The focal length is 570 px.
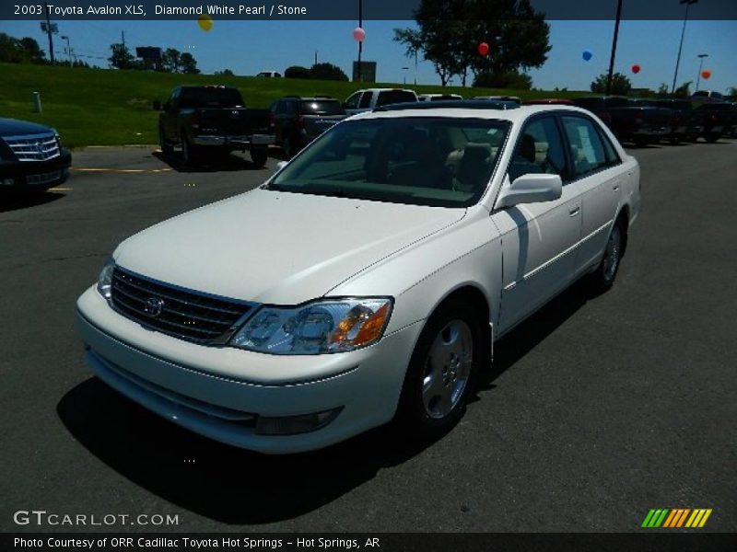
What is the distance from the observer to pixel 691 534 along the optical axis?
7.65 feet

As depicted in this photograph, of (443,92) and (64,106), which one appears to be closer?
(64,106)

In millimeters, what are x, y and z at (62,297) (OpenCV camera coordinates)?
(-2591, 183, 4801)

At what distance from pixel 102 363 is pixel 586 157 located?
3834mm

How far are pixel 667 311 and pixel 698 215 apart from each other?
5.23 m

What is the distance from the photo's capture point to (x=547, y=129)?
4.07 meters

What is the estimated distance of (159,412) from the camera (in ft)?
8.26

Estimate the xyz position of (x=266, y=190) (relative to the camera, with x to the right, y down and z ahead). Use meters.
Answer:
(-0.70, -0.59, 3.93)

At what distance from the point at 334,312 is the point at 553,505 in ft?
4.16

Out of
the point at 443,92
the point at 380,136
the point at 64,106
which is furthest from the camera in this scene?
the point at 443,92

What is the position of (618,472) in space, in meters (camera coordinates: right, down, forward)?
(1.19, 0.93, 2.69)

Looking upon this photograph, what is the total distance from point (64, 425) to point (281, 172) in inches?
85.1

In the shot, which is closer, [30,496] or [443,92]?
[30,496]

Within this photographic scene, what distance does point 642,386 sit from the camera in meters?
3.52

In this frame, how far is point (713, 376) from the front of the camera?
3.66m

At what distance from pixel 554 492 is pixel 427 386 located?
0.73 metres

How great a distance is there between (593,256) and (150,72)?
202 ft

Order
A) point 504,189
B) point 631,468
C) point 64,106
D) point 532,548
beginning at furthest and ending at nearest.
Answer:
point 64,106 → point 504,189 → point 631,468 → point 532,548

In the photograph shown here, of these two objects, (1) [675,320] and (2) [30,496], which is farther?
(1) [675,320]

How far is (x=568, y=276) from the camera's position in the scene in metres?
4.19

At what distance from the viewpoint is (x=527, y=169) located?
366 centimetres

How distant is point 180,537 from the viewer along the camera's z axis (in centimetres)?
229

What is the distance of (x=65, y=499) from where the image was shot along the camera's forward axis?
2.47 m
